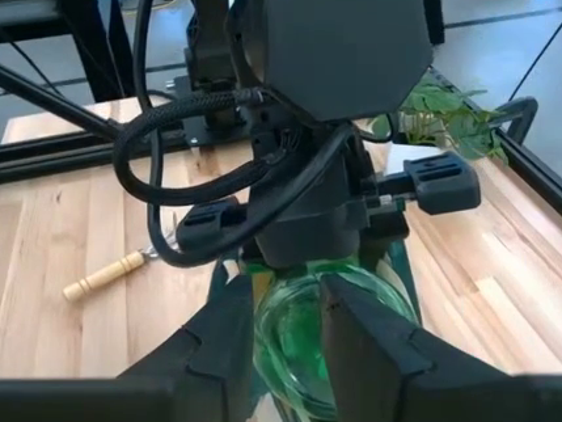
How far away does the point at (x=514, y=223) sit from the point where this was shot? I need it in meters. It's 0.533 m away.
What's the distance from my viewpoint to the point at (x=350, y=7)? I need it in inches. Somewhere near 5.9 in.
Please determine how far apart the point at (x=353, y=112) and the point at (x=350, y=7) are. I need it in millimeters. Estimated: 35 mm.
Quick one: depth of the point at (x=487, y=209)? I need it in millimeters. Its depth is about 550 mm.
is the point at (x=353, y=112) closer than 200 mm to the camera yes
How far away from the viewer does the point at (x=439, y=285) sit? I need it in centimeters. About 46.8 cm.
